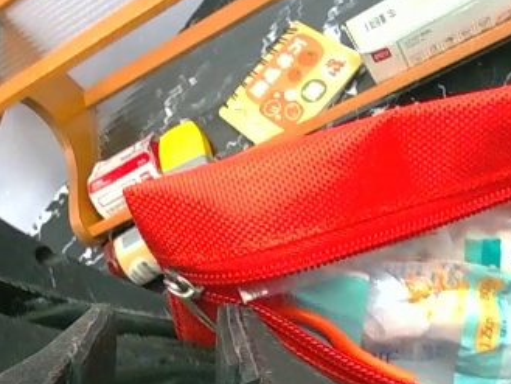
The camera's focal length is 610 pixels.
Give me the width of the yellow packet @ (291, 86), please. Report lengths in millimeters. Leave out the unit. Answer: 108
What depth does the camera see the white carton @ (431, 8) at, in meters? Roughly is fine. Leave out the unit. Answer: 0.41
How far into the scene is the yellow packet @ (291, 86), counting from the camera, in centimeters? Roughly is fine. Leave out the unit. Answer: 50
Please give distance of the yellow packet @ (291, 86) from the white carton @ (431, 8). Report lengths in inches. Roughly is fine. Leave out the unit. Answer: 5
